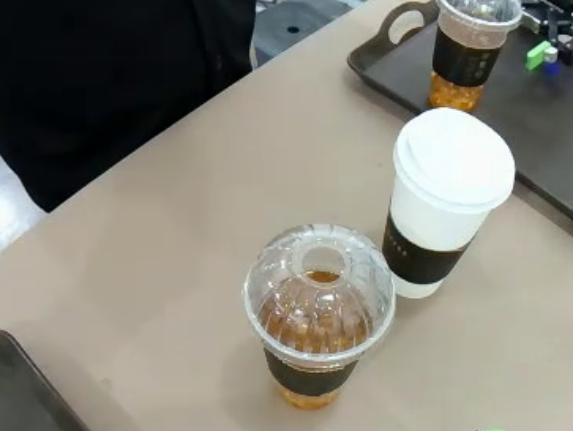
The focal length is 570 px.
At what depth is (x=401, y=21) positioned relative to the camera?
764mm

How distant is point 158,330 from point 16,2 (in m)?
0.326

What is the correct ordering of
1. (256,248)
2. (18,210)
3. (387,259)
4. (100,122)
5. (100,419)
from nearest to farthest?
(100,419)
(387,259)
(256,248)
(100,122)
(18,210)

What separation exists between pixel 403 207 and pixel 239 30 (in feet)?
1.235

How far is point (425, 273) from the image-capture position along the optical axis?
18.21 inches

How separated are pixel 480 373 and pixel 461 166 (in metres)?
0.197

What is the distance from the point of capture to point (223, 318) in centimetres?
49.5

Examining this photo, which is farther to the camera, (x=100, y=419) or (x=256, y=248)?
(x=256, y=248)

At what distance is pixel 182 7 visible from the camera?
1.864ft

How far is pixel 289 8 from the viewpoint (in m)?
1.716

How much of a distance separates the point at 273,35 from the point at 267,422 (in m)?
1.359

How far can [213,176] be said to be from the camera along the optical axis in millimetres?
590

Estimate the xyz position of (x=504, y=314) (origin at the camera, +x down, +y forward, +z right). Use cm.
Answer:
(9.0, 50.3, 20.4)

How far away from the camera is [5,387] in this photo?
0.442 metres

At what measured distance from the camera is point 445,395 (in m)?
0.456

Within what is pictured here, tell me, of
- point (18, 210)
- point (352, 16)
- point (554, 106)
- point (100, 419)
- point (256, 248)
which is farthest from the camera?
point (18, 210)

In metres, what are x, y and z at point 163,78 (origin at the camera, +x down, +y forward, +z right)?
(-0.152, 0.609, -0.134)

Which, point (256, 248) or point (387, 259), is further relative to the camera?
point (256, 248)

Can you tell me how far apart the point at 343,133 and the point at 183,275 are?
0.243 metres

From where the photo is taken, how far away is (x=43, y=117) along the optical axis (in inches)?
22.49

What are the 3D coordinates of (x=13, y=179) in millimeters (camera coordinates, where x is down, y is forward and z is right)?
(-130, 1688, -870)

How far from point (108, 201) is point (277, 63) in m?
0.278

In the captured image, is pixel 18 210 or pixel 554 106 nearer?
pixel 554 106
